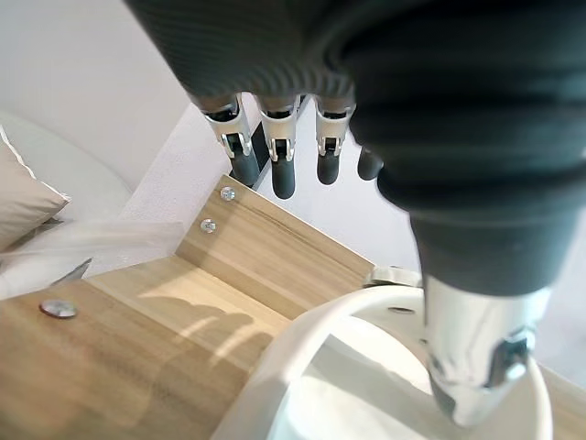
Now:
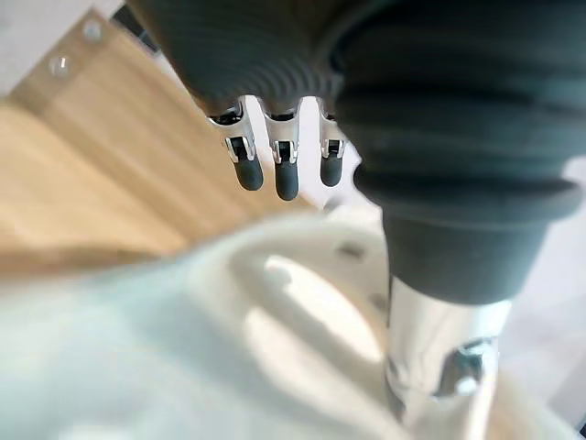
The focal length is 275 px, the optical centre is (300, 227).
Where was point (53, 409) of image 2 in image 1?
out of view
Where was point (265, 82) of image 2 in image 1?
on the gripper
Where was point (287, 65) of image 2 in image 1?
on the gripper
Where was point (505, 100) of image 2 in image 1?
on the gripper
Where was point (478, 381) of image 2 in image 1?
on the gripper
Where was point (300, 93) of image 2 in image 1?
on the gripper
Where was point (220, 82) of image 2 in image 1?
on the gripper
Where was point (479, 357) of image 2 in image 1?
on the gripper
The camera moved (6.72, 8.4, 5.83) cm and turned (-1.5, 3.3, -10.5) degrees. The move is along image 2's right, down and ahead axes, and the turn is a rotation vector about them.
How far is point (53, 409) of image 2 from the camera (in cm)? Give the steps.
Same point in image 1: out of view, so can't triangulate
Estimated depth ≈ 9.0 cm
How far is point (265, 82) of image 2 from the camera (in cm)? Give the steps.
Same point in image 1: it moves with the camera, so can't triangulate
Estimated depth ≈ 6.8 cm
